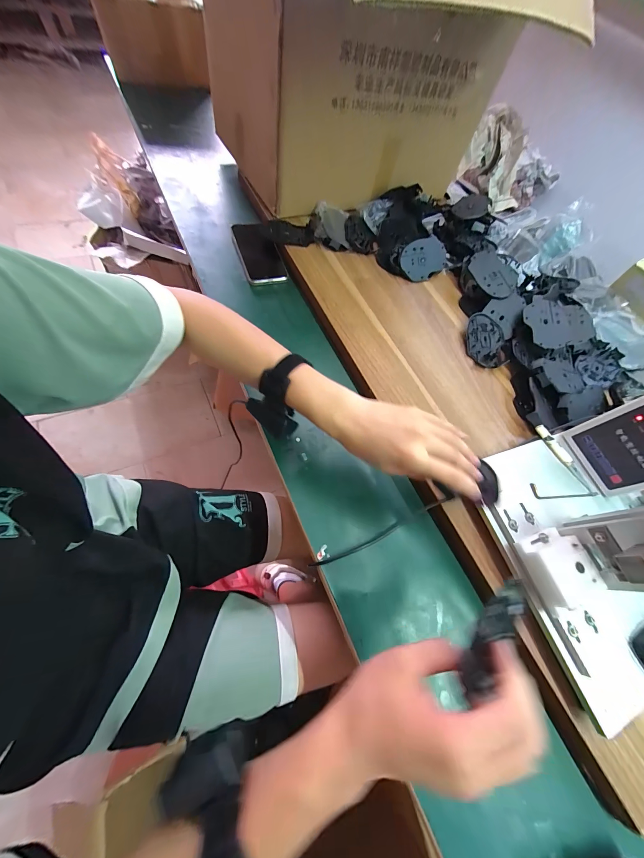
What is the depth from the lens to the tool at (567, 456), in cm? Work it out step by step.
Edges: (538, 425), (593, 494)
Real size across the view ~ 13.5 cm
Apparent size = sqrt((593 - 538)**2 + (494 - 425)**2) = 88 px
Focal length ~ 290 px
Depth = focal length * real size / apparent size = 290 * 13.5 / 88 = 44.5 cm
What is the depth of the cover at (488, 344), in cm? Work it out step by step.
Edges: (482, 312), (482, 368)
Real size across the view ~ 10.6 cm
Apparent size = 368 - 312 = 56 px
Depth = focal length * real size / apparent size = 290 * 10.6 / 56 = 54.9 cm
